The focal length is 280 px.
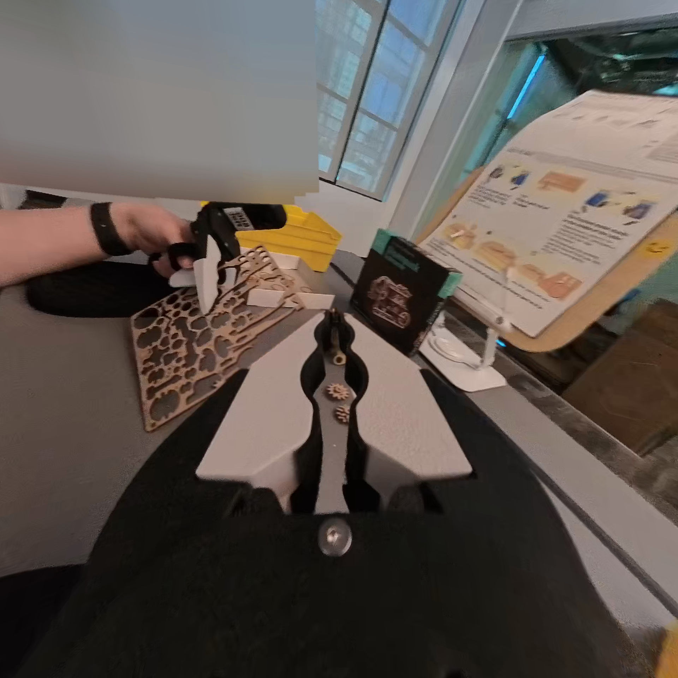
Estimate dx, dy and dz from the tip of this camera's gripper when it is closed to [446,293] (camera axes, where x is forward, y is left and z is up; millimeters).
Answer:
(288, -168, 58)

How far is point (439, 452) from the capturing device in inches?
2.70

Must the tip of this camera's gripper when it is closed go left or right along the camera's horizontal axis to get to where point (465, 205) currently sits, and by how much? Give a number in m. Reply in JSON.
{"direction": "right", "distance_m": 0.241}

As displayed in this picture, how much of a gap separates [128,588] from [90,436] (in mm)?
262

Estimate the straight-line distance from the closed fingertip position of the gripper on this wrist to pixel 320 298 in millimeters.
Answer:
402

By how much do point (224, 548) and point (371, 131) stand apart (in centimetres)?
369.8

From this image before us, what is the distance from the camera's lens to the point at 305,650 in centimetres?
3.9

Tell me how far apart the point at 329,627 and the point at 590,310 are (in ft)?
1.547

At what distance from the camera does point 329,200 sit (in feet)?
10.363

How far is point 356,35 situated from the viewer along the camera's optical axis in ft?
8.092

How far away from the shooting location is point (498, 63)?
2.764m

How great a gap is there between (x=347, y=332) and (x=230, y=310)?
0.231 metres

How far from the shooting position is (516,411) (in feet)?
1.660

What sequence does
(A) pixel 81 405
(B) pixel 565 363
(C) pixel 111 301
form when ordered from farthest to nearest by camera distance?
(B) pixel 565 363 → (C) pixel 111 301 → (A) pixel 81 405

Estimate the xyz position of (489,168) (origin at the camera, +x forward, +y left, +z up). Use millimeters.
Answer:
(523, -277, 312)

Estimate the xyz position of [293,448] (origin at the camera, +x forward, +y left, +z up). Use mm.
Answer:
(69, 11, -27)

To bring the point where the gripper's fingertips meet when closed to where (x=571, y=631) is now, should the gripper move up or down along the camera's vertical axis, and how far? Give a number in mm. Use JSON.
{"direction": "down", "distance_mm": 55}

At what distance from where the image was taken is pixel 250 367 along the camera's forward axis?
9.7 cm

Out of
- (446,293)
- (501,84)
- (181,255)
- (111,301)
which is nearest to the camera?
(181,255)

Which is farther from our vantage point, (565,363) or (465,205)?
(565,363)

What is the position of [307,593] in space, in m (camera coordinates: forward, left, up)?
(0.044, 0.005, -0.039)

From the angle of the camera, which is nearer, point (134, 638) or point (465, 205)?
point (134, 638)

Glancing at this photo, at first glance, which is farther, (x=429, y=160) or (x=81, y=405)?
(x=429, y=160)

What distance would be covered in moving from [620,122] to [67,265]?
2.639 ft

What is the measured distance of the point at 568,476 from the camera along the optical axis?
407 millimetres

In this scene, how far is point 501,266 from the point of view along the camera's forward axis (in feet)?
1.501

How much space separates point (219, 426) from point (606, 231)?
1.698ft
